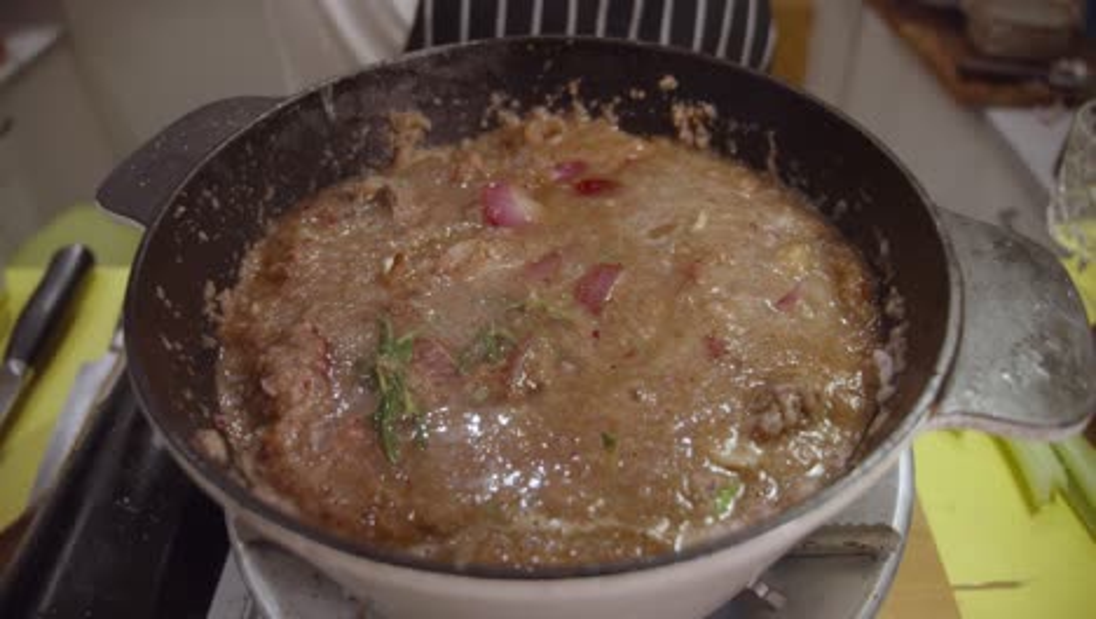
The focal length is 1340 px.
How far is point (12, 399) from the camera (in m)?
0.621
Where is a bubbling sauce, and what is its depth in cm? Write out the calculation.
Pixel: (546, 348)
Edge pixels: (218, 371), (879, 334)
Span in the image = sqrt((879 - 218)^2 + (371 - 334)^2) = 662 px
Physical span: about 25.7 cm
Distance from the camera = focal length * physical span / span in the image = 1340 * 25.7 / 662 = 52.0 cm
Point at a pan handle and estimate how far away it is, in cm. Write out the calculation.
Pixel: (176, 155)
Edge pixels: (104, 207), (272, 97)
Span in the image = sqrt((272 - 104)^2 + (207 - 97)^2) = 201 px
Physical span: about 8.3 cm
Distance from the camera = focal length * physical span / span in the image = 1340 * 8.3 / 201 = 55.3 cm
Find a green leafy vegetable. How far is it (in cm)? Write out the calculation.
Pixel: (394, 390)
Edge pixels: (387, 320), (394, 463)
Span in the image = sqrt((394 - 387)^2 + (463 - 320)^2) = 143 px
Physical span: about 5.4 cm
Distance from the camera = focal length * physical span / span in the image = 1340 * 5.4 / 143 = 50.6 cm
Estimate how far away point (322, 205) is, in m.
0.606
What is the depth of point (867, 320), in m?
0.537
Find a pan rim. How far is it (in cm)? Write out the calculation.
Pixel: (553, 570)
Edge pixels: (139, 395), (954, 324)
Span in the image = sqrt((954 - 139)^2 + (395 - 324)^2) = 818 px
Physical span: about 25.0 cm
Distance from the camera = focal length * physical span / span in the image = 1340 * 25.0 / 818 = 41.0 cm
